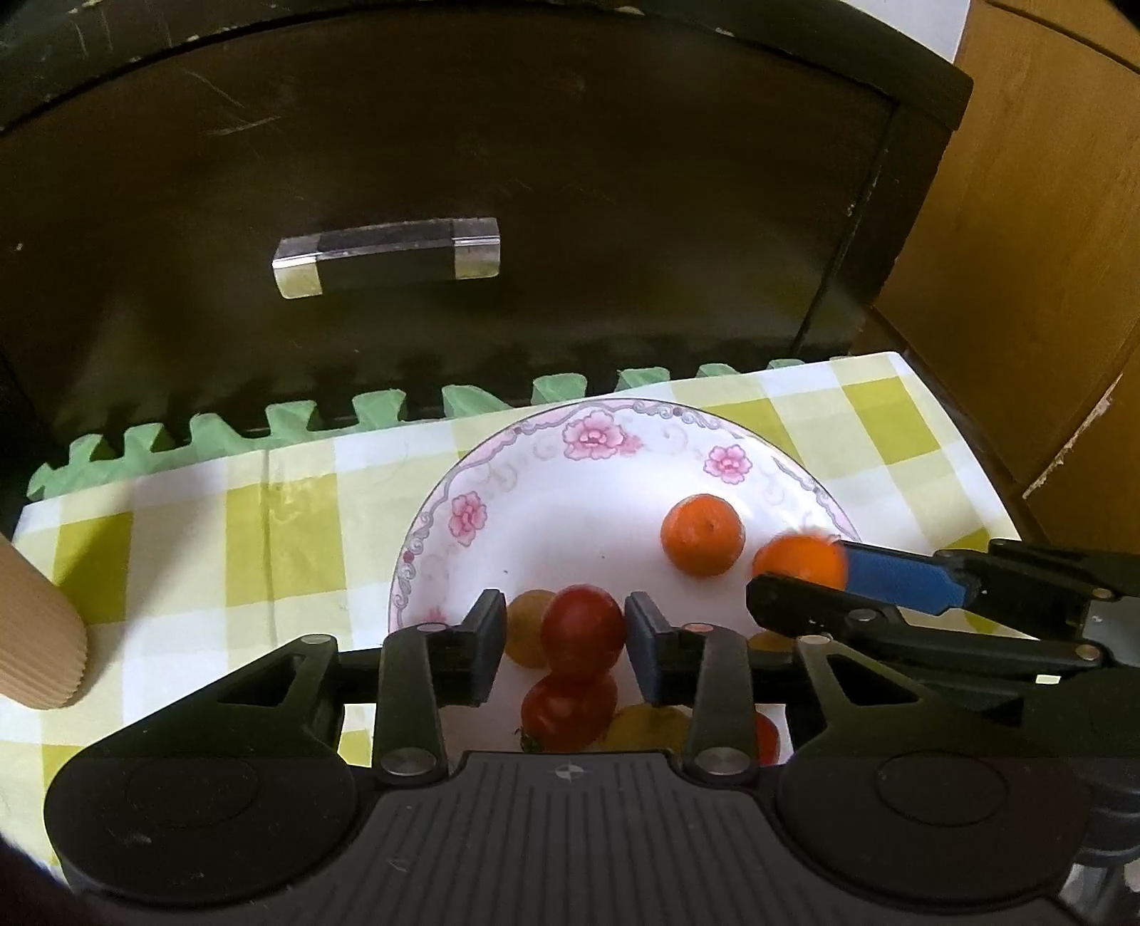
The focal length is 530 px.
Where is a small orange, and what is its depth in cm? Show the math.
Pixel: (702, 532)
Edges: (684, 499), (721, 573)
Size in the image = √((721 − 684)² + (573 − 499)²) = 83 px
Real size ≈ 3.3 cm
Distance = focal length × real size ÷ size in the image = 530 × 3.3 ÷ 83 = 21.1 cm
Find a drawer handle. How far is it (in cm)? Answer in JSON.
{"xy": [429, 248], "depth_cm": 18.5}
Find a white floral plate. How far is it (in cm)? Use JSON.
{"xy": [563, 499], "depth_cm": 22.0}
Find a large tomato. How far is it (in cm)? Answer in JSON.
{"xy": [583, 625], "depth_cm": 14.7}
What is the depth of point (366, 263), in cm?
18.3
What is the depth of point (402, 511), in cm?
22.1
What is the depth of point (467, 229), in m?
0.191
